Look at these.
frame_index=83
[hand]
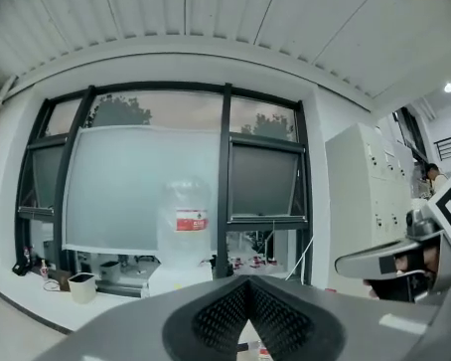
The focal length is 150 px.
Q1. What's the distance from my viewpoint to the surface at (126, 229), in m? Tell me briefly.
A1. The camera is 1.24 m from the surface at (126, 229).

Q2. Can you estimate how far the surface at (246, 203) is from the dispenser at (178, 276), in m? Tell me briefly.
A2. It comes to 0.97 m.

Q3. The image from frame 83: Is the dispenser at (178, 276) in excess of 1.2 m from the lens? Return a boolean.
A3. False

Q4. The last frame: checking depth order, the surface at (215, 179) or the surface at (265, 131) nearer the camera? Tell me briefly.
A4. The surface at (215, 179) is closer.

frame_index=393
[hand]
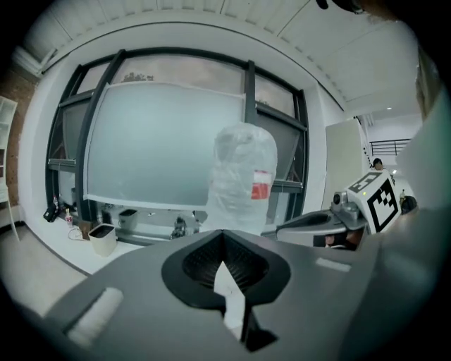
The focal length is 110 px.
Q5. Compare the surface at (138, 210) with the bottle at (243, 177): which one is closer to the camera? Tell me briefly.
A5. Looks like the bottle at (243, 177).

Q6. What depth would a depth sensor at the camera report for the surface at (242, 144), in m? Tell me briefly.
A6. 0.32 m.

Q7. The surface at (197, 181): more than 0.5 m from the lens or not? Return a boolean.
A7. True

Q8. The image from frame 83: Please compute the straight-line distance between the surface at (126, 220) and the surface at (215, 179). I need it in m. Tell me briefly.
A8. Estimated: 0.91 m.

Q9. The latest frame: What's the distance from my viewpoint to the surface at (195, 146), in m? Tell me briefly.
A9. Estimated at 0.92 m.

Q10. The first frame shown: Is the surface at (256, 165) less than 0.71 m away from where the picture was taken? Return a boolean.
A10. False

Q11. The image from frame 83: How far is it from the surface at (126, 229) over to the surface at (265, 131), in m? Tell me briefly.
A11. 1.74 m

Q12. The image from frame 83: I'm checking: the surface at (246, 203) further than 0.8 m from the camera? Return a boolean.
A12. True

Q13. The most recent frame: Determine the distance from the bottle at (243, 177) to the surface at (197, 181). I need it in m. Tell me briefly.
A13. Just about 0.69 m.

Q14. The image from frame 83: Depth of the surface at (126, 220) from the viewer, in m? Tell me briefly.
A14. Roughly 1.25 m.

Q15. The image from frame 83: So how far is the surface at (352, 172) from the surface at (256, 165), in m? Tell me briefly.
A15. It's about 0.90 m.

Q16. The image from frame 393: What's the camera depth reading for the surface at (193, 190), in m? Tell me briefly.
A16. Somewhere near 0.95 m.

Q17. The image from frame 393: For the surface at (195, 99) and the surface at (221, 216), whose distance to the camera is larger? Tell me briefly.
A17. The surface at (195, 99) is further.

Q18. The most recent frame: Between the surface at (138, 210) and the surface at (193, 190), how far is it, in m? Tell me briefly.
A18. Just about 0.64 m.

